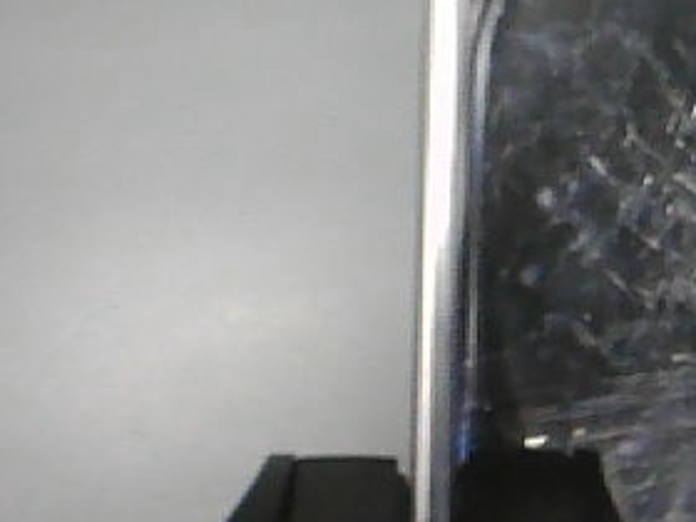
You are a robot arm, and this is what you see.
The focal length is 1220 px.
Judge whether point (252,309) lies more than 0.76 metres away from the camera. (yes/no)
Yes
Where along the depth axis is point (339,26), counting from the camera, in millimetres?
Close to 1452 millimetres.
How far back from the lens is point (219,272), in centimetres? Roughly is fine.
Looks like 127 centimetres.
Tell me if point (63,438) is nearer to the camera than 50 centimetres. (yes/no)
No
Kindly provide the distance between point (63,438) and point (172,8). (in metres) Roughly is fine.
About 0.55 metres, straight-line.
